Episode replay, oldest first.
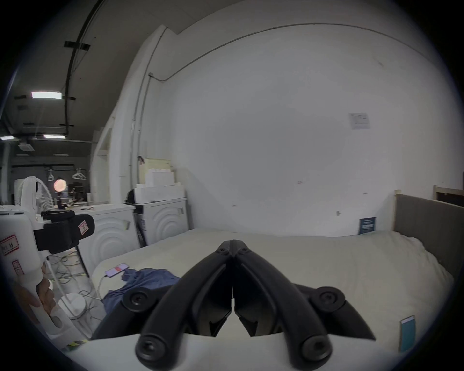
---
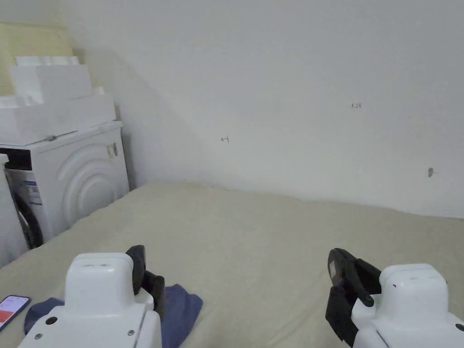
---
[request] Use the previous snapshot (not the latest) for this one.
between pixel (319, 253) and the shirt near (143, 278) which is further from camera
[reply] pixel (319, 253)
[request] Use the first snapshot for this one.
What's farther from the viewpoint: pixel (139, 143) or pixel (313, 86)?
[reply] pixel (139, 143)
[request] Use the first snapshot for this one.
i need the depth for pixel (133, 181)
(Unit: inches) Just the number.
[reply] 68.4
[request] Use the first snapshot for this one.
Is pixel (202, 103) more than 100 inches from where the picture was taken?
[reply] no
